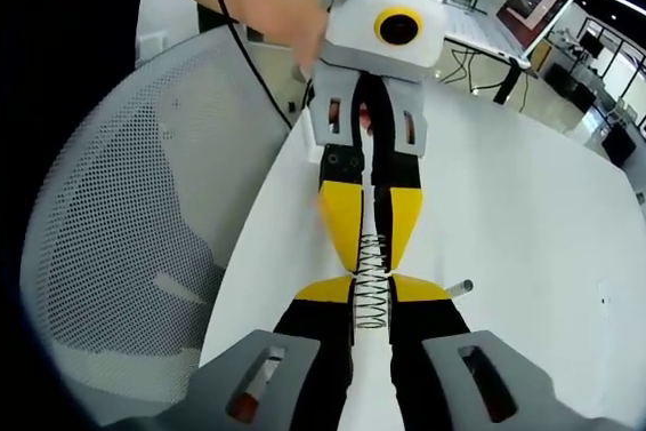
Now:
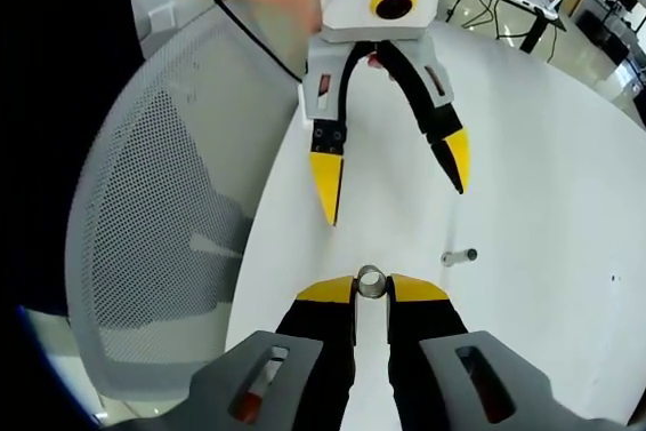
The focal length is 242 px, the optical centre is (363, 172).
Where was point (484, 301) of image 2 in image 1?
hidden
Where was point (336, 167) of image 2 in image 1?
moved
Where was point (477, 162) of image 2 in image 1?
[460, 209]
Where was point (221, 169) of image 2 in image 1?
[197, 204]
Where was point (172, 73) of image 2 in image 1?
[161, 90]
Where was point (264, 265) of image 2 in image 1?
[237, 313]
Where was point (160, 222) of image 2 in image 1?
[126, 248]
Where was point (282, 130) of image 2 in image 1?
[261, 174]
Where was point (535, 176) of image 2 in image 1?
[517, 219]
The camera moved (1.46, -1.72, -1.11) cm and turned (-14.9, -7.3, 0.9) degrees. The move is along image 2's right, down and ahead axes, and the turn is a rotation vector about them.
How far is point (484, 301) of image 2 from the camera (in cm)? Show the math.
In image 1: hidden, so can't triangulate
Estimated depth ≈ 22.0 cm
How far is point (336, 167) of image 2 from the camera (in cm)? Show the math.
In image 1: it moved, so can't triangulate
Estimated depth ≈ 15.2 cm
